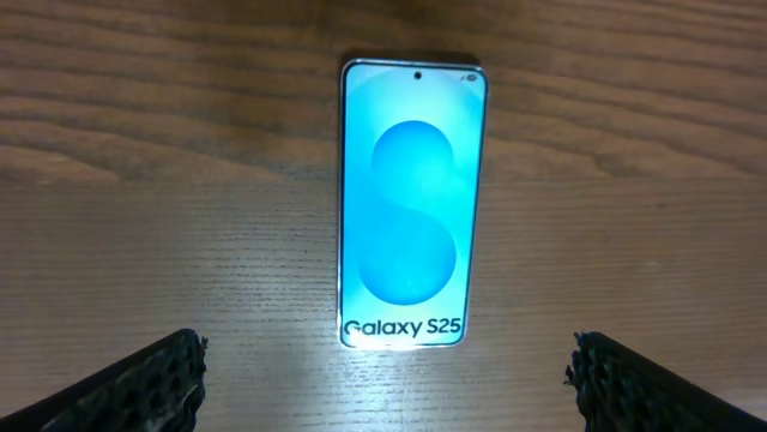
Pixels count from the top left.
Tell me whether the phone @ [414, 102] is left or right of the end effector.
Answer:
Right.
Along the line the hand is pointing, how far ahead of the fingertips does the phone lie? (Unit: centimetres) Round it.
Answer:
12 centimeters.
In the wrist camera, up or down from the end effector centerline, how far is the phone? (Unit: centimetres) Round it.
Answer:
4 centimeters up.
